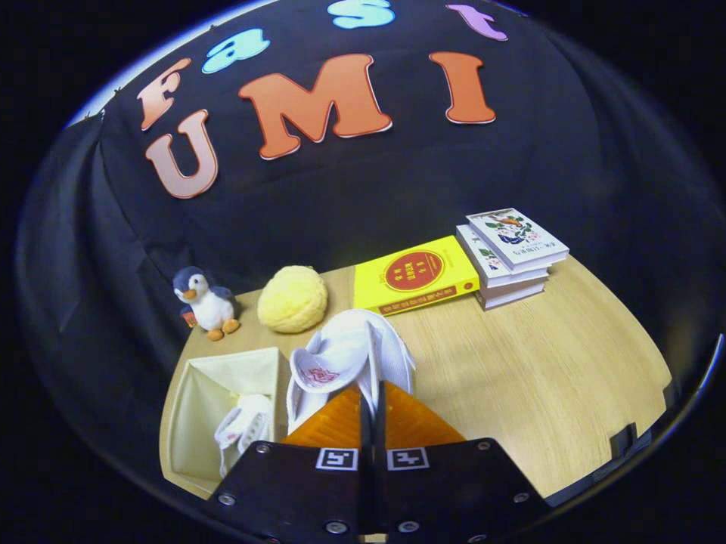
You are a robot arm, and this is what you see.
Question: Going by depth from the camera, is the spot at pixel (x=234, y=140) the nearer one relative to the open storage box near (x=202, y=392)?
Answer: nope

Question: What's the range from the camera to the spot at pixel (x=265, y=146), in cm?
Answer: 53.3

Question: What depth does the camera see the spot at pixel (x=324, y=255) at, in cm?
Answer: 76.5

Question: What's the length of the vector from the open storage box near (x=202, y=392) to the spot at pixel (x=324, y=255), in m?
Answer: 0.567

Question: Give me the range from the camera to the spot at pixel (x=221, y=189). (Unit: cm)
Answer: 61.2

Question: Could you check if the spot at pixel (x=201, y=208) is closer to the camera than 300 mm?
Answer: nope

